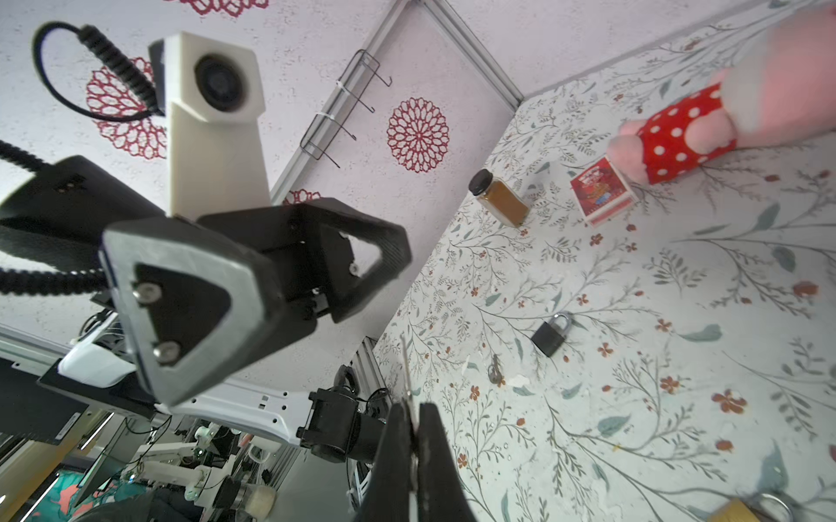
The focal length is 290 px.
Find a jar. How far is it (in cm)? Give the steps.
Pixel: (500, 199)
Edges: (474, 175), (522, 223)
Apparent span = √((522 - 474)² + (223 - 175)²) = 68 px
True span ≈ 11.5 cm
Distance = focal length × true span / apparent span = 290 × 11.5 / 68 = 49.0 cm
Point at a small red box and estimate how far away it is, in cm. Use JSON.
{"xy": [601, 189], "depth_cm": 38.1}
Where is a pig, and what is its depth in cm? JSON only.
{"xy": [678, 131], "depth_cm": 28.9}
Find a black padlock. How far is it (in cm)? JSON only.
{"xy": [553, 334], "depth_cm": 34.5}
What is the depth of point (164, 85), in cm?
12.7
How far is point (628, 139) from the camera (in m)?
0.314
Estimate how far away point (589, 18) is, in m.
0.529
